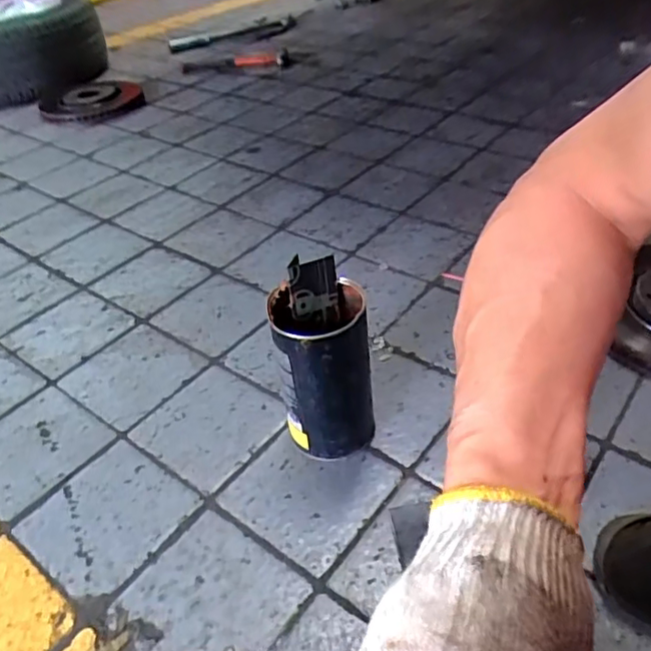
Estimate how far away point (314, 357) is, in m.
0.581
